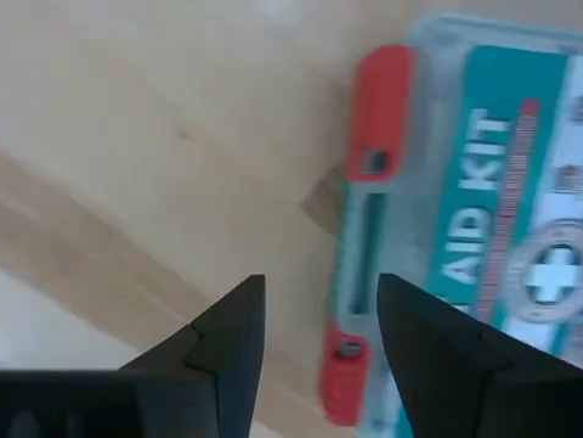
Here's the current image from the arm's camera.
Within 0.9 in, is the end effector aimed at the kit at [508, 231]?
No
